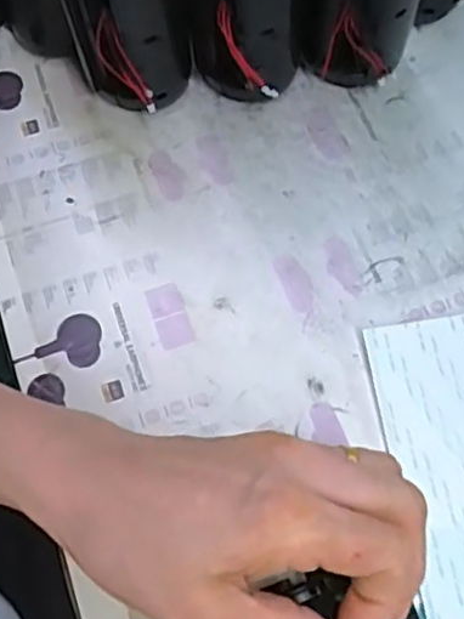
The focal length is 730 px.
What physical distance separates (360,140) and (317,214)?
60mm

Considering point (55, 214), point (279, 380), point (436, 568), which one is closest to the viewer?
point (436, 568)

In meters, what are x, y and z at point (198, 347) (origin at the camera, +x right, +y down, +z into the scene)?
(-0.018, 0.021, 0.397)

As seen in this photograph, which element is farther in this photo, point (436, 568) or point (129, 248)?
point (129, 248)

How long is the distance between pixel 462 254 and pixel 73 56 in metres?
0.272

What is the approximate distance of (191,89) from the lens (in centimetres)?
45.8

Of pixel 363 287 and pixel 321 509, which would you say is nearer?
pixel 321 509

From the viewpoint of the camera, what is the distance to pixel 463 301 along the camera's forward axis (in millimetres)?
406

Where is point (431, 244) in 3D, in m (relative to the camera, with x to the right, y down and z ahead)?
(0.114, -0.037, 0.420)

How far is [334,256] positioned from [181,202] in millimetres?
95

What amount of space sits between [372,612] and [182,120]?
0.993 ft

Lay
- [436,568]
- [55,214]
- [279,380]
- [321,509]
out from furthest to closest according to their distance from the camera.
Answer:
1. [55,214]
2. [279,380]
3. [436,568]
4. [321,509]

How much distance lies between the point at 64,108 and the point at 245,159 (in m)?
0.120

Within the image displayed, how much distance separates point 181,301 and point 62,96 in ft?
0.531

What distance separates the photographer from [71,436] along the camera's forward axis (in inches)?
11.35

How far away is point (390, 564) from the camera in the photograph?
0.259 metres

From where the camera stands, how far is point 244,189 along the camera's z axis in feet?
1.420

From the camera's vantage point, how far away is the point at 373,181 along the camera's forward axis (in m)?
0.435

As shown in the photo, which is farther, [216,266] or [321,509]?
[216,266]

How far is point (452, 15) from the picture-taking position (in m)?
0.484

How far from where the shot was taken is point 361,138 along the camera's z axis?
448 mm

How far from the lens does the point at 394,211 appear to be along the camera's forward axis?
1.404 feet

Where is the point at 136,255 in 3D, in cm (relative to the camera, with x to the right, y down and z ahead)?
(-5.4, -3.1, 41.5)
